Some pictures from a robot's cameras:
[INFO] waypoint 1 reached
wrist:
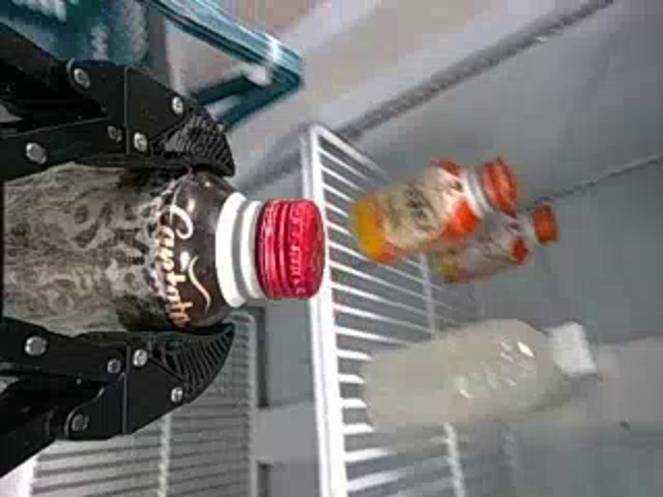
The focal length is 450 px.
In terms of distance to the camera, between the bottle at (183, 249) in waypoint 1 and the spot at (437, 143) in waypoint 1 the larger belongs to the spot at (437, 143) in waypoint 1.
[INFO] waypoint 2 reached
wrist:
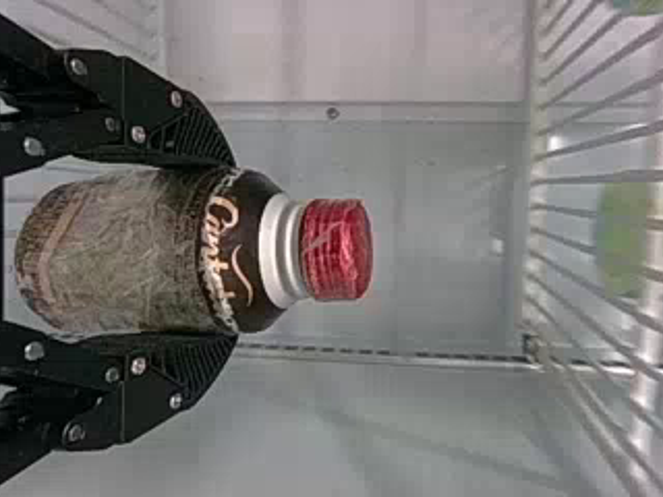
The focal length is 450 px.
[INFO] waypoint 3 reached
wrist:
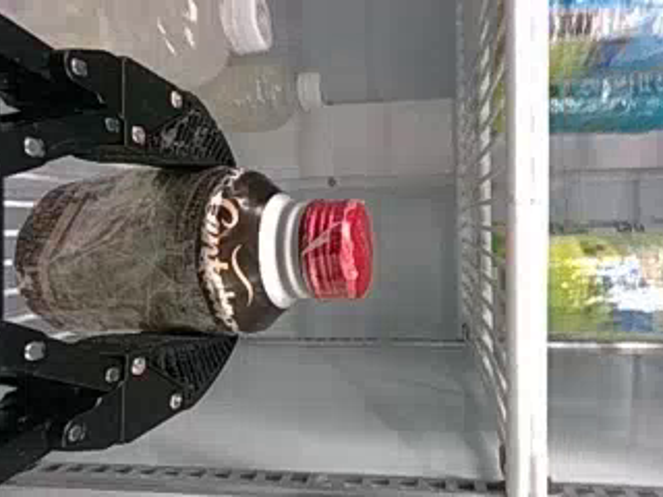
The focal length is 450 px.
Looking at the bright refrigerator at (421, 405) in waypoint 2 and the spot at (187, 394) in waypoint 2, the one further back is the bright refrigerator at (421, 405) in waypoint 2.
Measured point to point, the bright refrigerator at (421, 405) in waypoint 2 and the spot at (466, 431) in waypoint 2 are 36 millimetres apart.
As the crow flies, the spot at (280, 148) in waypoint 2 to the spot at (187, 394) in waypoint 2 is 242 millimetres.
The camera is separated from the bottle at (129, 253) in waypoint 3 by 170 millimetres.
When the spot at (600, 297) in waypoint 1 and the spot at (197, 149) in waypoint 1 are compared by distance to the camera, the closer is the spot at (197, 149) in waypoint 1.
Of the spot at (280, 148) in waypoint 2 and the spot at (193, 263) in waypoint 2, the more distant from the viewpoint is the spot at (280, 148) in waypoint 2.
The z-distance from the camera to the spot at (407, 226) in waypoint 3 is 516 millimetres.
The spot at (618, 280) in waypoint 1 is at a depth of 491 millimetres.
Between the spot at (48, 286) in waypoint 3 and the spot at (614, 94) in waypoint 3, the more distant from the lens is the spot at (614, 94) in waypoint 3.
